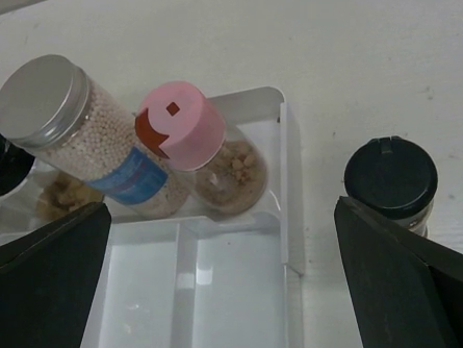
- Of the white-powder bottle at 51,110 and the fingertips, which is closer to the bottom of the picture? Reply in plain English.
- The fingertips are closer to the bottom edge than the white-powder bottle at 51,110.
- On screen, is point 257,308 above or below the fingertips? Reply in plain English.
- In the picture, point 257,308 is below the fingertips.
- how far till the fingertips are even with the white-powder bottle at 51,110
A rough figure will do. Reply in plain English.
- For the fingertips to be even with the white-powder bottle at 51,110, the arm must advance 80 millimetres.
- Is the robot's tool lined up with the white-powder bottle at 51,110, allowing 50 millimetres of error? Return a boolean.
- False
